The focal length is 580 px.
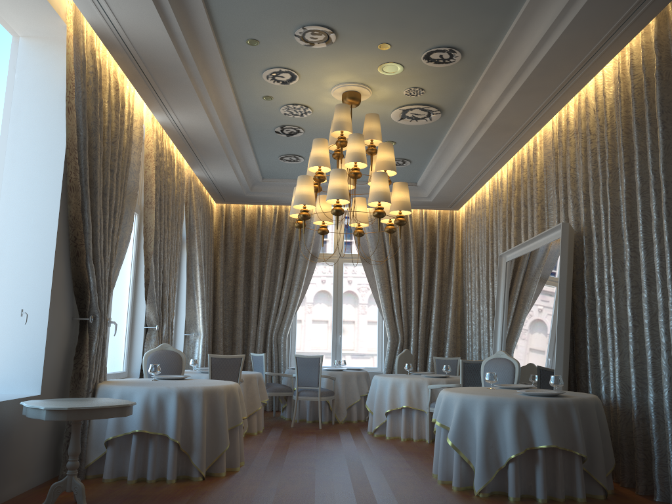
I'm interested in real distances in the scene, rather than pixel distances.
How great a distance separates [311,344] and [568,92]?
42.9 ft

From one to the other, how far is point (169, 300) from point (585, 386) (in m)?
5.48

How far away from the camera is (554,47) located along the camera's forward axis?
549cm

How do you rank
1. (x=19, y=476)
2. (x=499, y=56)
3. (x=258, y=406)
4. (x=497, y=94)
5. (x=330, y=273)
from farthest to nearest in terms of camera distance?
(x=330, y=273) > (x=258, y=406) > (x=497, y=94) > (x=499, y=56) > (x=19, y=476)

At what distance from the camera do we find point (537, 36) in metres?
5.53

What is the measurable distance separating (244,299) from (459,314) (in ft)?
14.3

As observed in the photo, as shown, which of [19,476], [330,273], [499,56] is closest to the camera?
[19,476]

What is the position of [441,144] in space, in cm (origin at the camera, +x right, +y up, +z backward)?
(159, 163, -880)

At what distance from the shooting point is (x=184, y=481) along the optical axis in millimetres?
5248

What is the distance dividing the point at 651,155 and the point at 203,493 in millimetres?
4848

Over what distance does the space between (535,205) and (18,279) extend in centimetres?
618

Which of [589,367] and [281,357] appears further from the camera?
[281,357]

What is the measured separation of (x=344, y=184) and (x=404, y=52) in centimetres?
153

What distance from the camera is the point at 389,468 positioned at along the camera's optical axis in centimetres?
600

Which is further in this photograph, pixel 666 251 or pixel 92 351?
pixel 92 351

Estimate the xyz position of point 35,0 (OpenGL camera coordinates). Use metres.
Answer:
(-2.54, 2.13, -4.93)

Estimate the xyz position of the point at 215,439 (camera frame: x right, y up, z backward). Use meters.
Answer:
(-1.14, -1.78, -5.52)

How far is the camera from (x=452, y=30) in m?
5.72

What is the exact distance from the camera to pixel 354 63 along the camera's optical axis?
6.42 m

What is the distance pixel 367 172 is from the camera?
10.4 metres

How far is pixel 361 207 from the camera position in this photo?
738 centimetres

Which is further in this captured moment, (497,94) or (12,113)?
(497,94)

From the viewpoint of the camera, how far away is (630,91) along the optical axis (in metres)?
5.50
